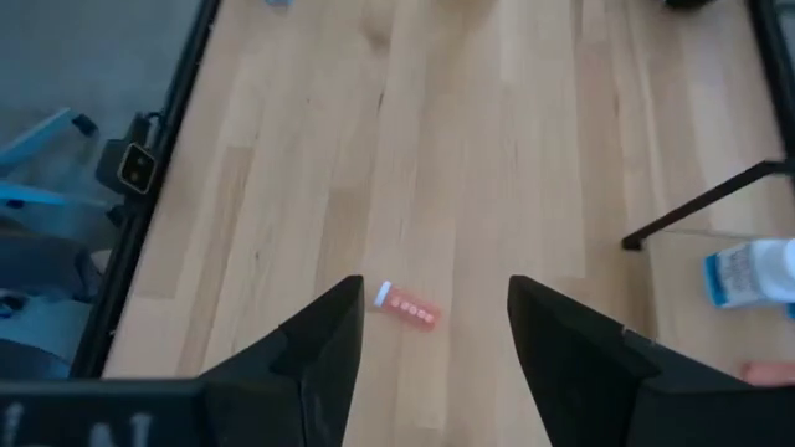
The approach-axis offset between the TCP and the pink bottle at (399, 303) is 25.8 centimeters.
